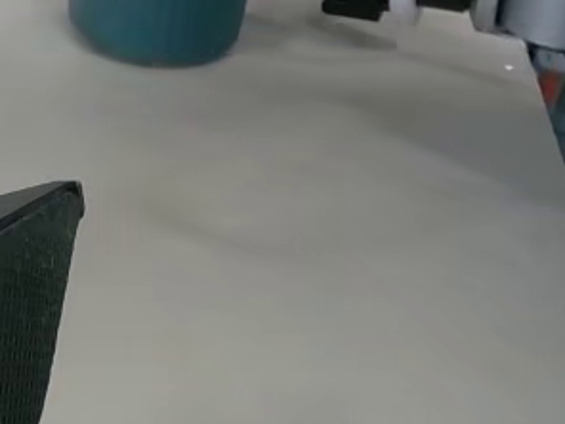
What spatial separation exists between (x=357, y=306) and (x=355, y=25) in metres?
0.203

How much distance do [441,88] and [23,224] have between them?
298 millimetres

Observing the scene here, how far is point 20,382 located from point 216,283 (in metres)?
0.140

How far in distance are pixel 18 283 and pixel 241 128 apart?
213 millimetres

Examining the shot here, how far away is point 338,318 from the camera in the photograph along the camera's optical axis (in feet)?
0.727

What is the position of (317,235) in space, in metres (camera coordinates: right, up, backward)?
(0.012, -0.007, -0.249)

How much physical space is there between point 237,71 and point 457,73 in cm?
11.6

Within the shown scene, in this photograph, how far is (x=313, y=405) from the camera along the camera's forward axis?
195 mm

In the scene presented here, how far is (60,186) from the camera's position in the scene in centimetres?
9.6

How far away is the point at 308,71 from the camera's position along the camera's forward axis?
0.343m

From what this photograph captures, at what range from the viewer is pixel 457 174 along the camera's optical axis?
0.985 feet

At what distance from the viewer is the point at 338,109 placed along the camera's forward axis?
12.64 inches

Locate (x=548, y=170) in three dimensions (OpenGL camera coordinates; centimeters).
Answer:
(11.3, 1.8, -32.0)

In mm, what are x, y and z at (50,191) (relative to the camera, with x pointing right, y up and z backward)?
(-29, 3, -93)

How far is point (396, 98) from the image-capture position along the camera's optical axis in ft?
1.117

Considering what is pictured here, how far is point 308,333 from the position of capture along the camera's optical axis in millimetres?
215

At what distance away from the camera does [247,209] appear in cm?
25.3
